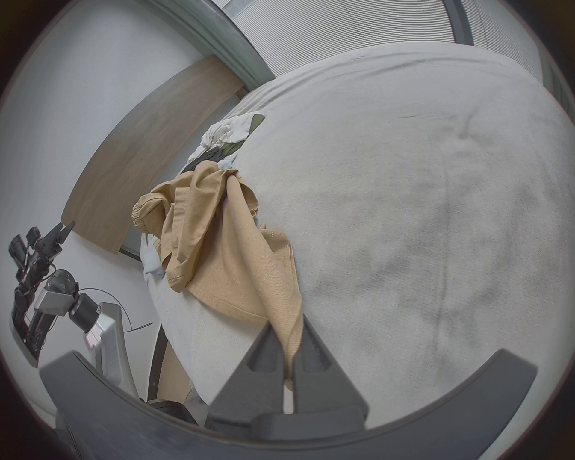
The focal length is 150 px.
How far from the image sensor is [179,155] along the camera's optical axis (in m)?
0.775

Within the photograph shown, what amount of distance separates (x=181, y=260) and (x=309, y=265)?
160 millimetres

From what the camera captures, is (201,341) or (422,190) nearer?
(422,190)

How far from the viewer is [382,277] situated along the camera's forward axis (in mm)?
105

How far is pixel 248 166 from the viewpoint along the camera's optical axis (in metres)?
0.306

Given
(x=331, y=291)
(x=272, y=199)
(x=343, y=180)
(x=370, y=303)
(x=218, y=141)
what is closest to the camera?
(x=370, y=303)

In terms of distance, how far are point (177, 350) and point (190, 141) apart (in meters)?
1.084

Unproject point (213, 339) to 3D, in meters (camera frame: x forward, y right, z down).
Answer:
(0.160, -0.094, 0.138)

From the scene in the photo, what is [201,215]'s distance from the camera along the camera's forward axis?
18.3 cm

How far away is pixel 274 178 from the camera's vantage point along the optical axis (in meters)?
0.236

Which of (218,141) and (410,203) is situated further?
(218,141)

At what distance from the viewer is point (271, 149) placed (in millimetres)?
288

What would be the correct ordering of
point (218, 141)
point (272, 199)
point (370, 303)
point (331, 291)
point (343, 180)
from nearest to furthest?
point (370, 303)
point (331, 291)
point (343, 180)
point (272, 199)
point (218, 141)

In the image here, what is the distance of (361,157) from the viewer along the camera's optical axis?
0.539 feet

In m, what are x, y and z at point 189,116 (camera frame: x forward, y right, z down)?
(0.740, -0.617, -0.724)

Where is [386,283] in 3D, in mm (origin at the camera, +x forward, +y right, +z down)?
(102, 75, 40)

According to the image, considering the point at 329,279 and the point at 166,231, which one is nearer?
the point at 329,279

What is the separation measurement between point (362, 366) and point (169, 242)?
29.4 cm

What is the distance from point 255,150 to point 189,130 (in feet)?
2.689

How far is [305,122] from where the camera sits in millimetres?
270

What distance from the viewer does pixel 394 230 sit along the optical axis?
11.5cm

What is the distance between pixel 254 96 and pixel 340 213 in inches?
41.82

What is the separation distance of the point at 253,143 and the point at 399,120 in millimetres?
315
